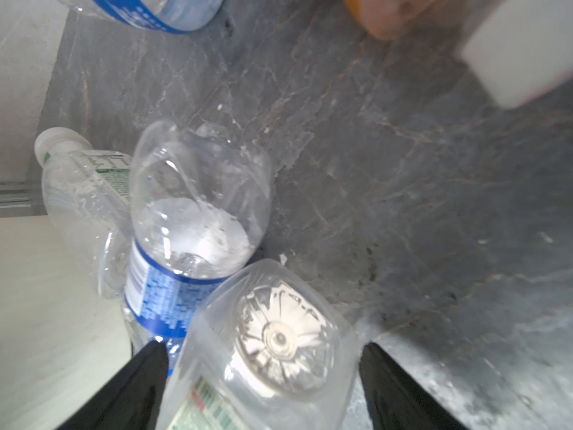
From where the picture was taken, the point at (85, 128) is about 23.7 cm away.
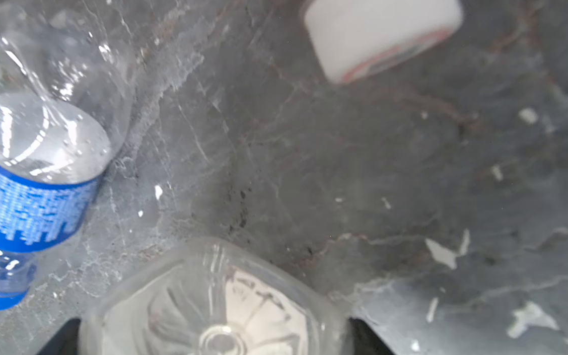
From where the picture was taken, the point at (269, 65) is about 12.4 cm away.
